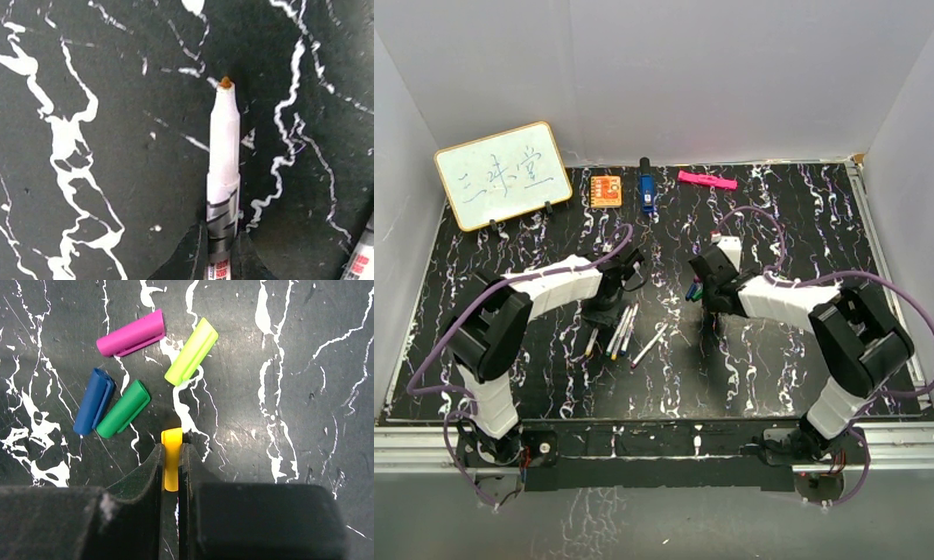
I need to know whether the white pen at (222, 151) is less than 60 millimeters from the hand's fingertips.
Answer:
Yep.
